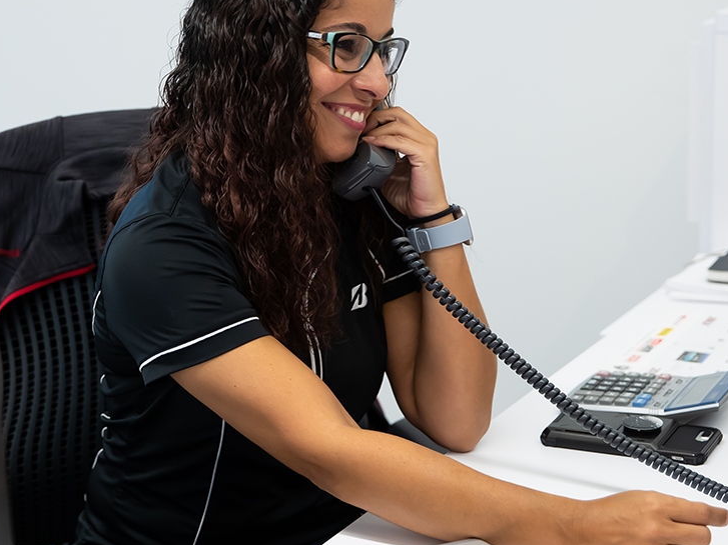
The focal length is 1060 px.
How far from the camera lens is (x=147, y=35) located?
268 centimetres

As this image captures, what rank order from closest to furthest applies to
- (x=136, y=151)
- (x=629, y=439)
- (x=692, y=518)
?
(x=692, y=518), (x=629, y=439), (x=136, y=151)

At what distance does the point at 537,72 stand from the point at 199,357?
1.52m

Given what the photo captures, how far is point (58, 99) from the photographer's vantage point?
110 inches

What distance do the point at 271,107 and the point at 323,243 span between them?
0.19m

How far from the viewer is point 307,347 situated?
1311 mm

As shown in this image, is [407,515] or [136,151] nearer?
[407,515]

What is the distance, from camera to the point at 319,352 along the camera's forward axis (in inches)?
52.4

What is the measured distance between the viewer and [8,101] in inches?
111

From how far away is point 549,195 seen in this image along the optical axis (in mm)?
2470

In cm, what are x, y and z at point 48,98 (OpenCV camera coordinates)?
(-83, -46, 279)

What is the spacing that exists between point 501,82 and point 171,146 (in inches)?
50.7

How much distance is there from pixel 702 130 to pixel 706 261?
292mm

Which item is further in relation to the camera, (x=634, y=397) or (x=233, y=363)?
(x=634, y=397)

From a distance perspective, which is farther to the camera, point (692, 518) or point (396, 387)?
point (396, 387)

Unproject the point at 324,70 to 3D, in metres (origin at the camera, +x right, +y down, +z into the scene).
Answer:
(-0.05, -0.25, 1.29)

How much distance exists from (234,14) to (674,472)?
2.36 feet

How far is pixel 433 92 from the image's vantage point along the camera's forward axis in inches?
98.6

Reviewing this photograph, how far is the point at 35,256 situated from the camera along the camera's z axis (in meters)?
1.42

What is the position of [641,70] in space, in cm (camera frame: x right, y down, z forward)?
(61, -45, 233)

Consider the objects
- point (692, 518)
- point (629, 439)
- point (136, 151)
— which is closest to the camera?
point (692, 518)

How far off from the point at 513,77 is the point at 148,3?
3.07 ft

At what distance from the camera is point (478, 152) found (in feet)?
8.23
